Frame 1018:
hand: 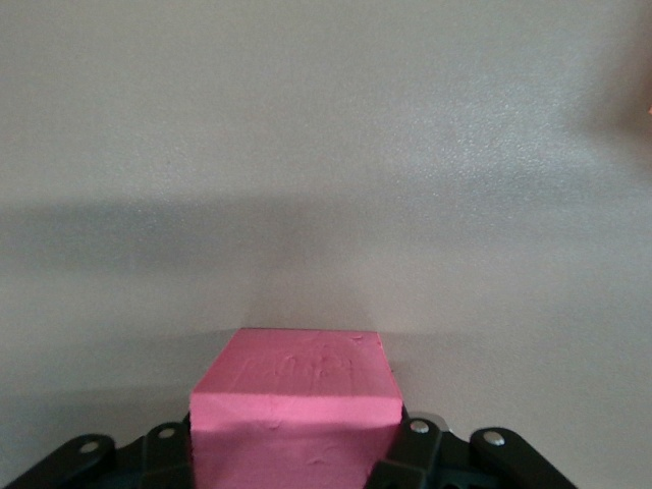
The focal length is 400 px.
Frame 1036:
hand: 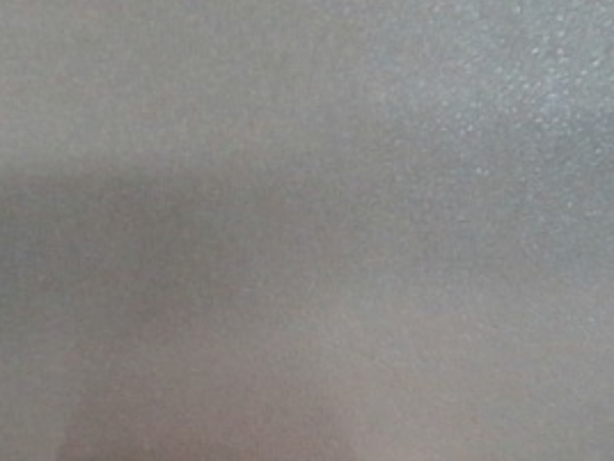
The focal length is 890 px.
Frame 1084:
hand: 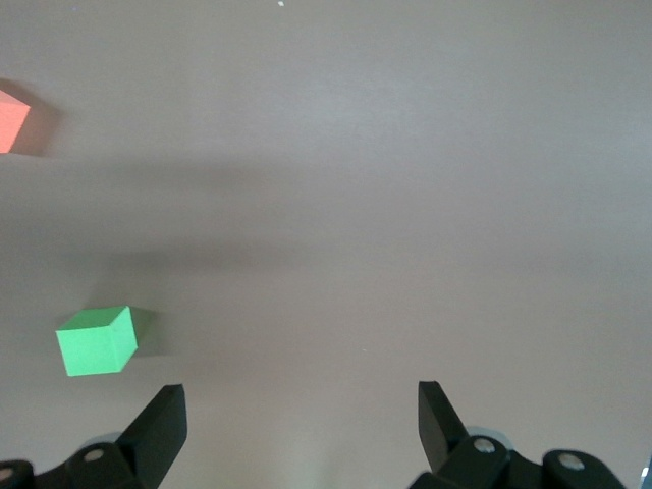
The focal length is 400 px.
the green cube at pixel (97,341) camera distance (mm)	457
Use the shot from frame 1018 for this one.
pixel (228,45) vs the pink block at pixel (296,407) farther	pixel (228,45)
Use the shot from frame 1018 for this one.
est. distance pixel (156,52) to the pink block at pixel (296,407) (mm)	142
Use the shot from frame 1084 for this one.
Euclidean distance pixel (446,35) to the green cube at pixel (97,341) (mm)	548
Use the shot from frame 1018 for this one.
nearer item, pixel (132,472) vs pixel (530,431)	pixel (132,472)
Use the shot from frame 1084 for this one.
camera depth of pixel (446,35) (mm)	465
